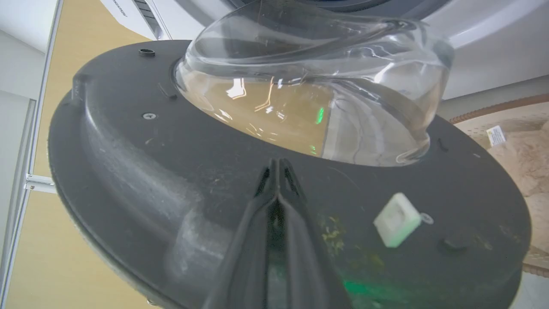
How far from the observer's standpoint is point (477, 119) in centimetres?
36.3

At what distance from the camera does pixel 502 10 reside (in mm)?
247

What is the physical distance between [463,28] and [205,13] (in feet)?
1.341

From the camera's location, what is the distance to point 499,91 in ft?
1.403

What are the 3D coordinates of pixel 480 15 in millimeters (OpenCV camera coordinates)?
(277, -184, 267)

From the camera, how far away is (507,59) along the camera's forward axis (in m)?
0.327

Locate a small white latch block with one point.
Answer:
(396, 219)

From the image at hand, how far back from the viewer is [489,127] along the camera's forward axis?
359 millimetres

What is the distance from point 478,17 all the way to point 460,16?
0.021 m

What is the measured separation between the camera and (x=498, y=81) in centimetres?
39.5

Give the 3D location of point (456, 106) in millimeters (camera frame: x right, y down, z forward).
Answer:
(451, -114, 510)

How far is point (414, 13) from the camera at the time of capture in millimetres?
290

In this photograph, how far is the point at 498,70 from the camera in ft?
1.183
